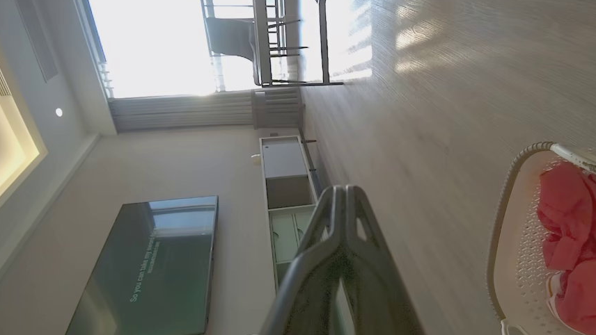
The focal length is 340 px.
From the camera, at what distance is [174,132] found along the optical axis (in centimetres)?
397.2

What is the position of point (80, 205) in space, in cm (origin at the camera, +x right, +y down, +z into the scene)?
(-178.5, 30.4, 308.4)

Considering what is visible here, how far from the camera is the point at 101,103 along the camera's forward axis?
376.6 cm

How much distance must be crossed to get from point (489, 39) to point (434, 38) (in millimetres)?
229

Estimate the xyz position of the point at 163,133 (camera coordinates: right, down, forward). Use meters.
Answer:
(-1.466, -0.391, 3.981)

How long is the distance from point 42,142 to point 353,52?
9.336 feet

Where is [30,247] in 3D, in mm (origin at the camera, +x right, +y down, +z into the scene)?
(-1938, 578, 2755)

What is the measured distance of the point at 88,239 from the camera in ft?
9.19

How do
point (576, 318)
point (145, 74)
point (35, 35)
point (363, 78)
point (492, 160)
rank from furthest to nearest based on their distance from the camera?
point (145, 74) → point (35, 35) → point (363, 78) → point (492, 160) → point (576, 318)

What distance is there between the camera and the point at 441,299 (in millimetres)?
1002

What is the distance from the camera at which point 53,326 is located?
2.25m

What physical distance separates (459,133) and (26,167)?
3.31 metres

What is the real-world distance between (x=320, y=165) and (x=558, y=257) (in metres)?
2.32

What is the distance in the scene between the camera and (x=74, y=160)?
361.4 centimetres

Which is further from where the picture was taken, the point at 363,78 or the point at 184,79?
the point at 184,79

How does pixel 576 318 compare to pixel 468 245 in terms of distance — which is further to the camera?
pixel 468 245

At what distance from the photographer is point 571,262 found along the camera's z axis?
0.41 metres

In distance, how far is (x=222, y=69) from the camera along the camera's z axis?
3.82 meters

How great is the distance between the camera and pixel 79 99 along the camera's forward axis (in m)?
3.72

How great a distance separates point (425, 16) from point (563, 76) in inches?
19.35

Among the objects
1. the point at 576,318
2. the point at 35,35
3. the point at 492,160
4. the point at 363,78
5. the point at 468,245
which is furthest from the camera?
the point at 35,35

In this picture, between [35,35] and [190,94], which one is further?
[190,94]

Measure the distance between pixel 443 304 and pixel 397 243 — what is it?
0.34 meters
